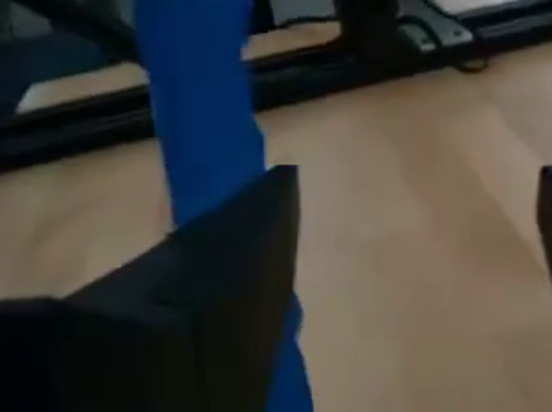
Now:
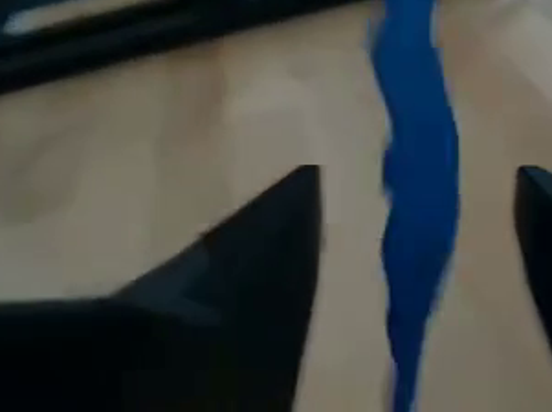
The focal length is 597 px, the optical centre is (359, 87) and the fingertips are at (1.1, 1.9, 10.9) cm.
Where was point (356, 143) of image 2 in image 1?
[333, 226]
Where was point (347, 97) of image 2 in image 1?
[323, 189]
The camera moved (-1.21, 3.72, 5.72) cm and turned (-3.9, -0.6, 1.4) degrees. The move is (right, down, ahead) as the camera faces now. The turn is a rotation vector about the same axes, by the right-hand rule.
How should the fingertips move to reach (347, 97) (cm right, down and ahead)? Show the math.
Same point in image 1: (323, 189)
Lens distortion: small
With the camera's turn undone = (323, 189) rotated by (3.9, 0.6, -1.4) degrees = (332, 148)
Parallax in y = 148 - 97 = 51 px
Pixels from centre = 148 - 87 = 61 px
Depth = (focal length · move down - pixels from centre · move ahead) / parallax = (597 · 3.72 - 61 · 5.72) / 51 = (2220.84 - 348.92) / 51 = 1871.92 / 51 = 36.7 cm
Right of the camera = (x - centre x) · depth / focal length = (347 - 359) · 36.7 / 597 = -0.7 cm
Down from the camera = (y - centre y) · depth / focal length = (97 - 87) · 36.7 / 597 = 0.6 cm
Offset = (right, down, depth) - fingertips = (-0.7, 0.6, 36.7) - (1.1, 1.9, 10.9) = (-1.8, -1.3, 25.8) cm
If I closed now, would that point be between the fingertips? no
